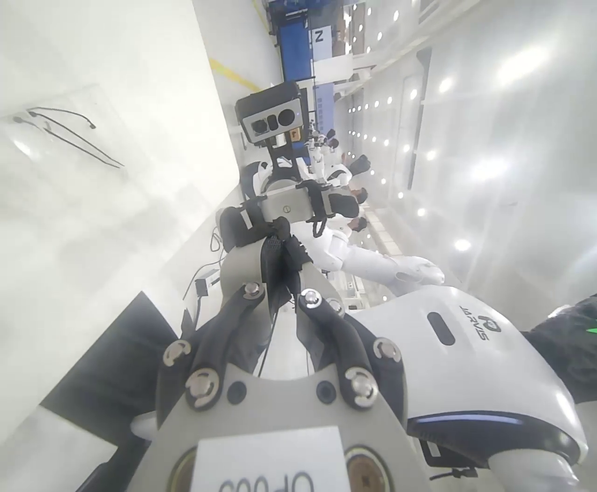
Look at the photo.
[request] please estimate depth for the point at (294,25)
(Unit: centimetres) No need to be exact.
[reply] 455 centimetres
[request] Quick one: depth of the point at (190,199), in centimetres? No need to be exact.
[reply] 45 centimetres
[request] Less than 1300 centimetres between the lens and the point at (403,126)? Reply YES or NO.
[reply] YES
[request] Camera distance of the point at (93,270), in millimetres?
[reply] 248 millimetres
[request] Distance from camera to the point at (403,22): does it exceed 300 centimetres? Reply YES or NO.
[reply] YES
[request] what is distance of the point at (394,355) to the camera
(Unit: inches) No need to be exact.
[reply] 3 inches
